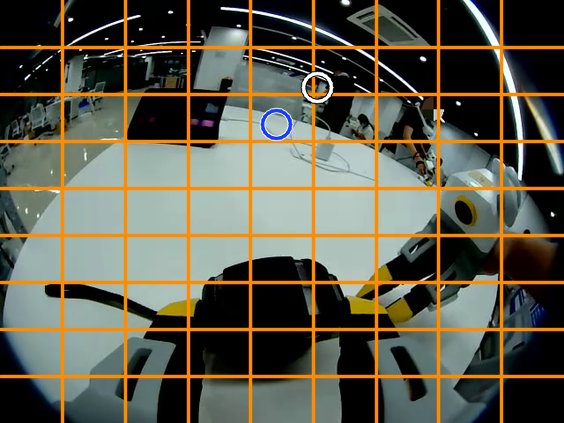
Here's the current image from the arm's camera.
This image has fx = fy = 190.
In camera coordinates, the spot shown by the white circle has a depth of 508 centimetres.
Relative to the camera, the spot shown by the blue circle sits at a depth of 74 centimetres.
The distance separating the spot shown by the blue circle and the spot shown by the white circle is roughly 594 centimetres.
